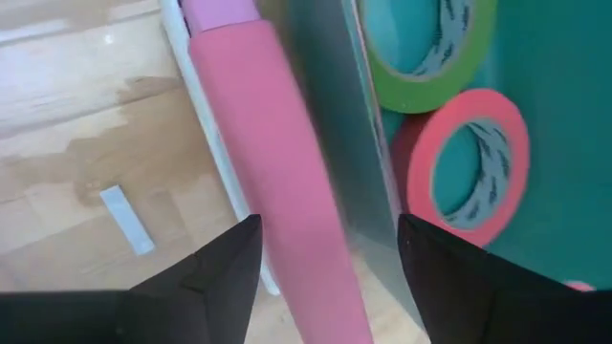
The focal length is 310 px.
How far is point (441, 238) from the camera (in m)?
0.083
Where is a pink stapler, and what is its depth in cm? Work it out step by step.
Pixel: (277, 182)
Edge pixels: (241, 184), (321, 155)
Span in the image = sqrt((321 - 241)**2 + (184 - 155)**2) = 85 px
Real span ~ 3.2 cm
Depth = focal length * real span / span in the image = 310 * 3.2 / 85 = 11.7 cm
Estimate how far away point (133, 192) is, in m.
0.157
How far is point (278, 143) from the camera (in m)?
0.112
